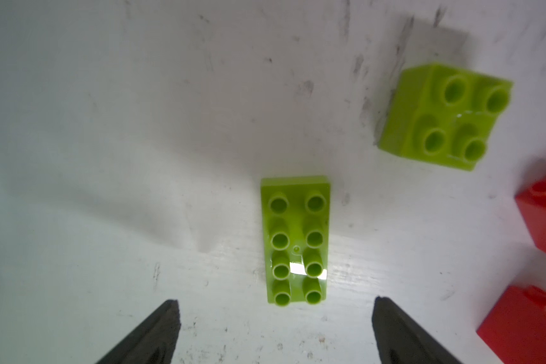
Operator: Nudge the green square lego located at (443,116) a little leftward in the picture: are the green oblong lego located at (296,240) and the green square lego located at (443,116) then closer together or further apart? Return JSON.
Robot: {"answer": "closer together"}
Operator: Which of the green oblong lego located at (296,240) or the green square lego located at (443,116) could be slid right, as the camera sees it, without getting any closer to the other? Return JSON.
Robot: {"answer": "the green square lego"}
Operator: If the robot must leave behind whichever item appears nearer the top of the photo, which of the green square lego located at (443,116) or the green oblong lego located at (296,240) does it take? Return JSON.
Robot: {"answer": "the green oblong lego"}
